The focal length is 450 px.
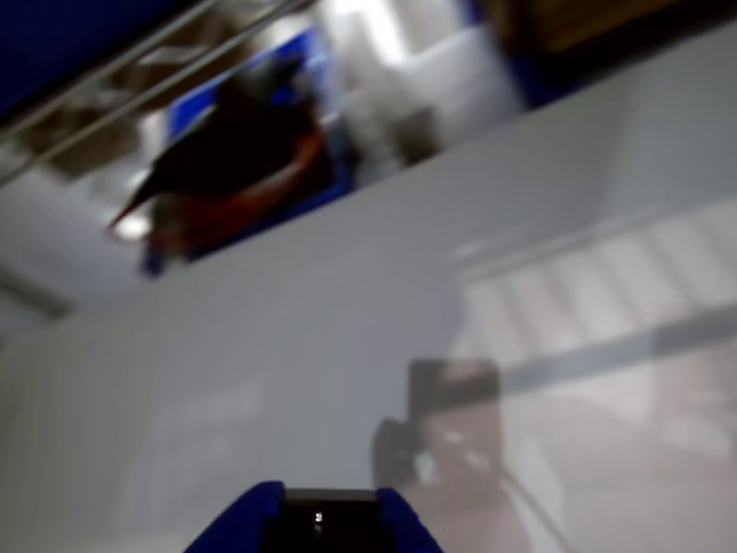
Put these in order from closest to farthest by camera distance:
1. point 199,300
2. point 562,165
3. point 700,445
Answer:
point 700,445
point 562,165
point 199,300

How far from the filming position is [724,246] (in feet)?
0.750

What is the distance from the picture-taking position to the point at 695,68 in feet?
0.904

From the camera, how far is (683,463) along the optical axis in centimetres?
20.2

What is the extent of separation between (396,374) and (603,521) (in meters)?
0.123

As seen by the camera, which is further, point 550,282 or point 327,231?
point 327,231

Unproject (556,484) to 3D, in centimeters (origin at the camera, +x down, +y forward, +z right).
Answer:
(9.9, 21.9, 9.0)

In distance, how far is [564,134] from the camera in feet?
0.971

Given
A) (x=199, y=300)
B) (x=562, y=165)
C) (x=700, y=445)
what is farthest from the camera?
(x=199, y=300)

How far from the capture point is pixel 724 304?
21.9 centimetres

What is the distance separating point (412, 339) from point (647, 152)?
0.175 metres

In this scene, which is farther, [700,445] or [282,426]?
[282,426]

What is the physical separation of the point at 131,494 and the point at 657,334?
365 mm

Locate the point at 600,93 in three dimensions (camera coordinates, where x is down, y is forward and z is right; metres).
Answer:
(-0.120, 0.298, 0.152)

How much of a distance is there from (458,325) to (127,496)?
0.281 m

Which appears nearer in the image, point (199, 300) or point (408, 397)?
point (408, 397)

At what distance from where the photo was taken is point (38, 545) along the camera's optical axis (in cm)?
35.6

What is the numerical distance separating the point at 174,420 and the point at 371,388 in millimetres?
171

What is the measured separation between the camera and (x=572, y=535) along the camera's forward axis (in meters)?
0.208

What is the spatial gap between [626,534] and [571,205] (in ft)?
0.563

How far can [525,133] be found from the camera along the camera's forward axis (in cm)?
31.0

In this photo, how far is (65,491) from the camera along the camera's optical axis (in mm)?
370

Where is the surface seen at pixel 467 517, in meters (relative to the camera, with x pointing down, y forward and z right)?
(0.122, 0.231, 0.050)
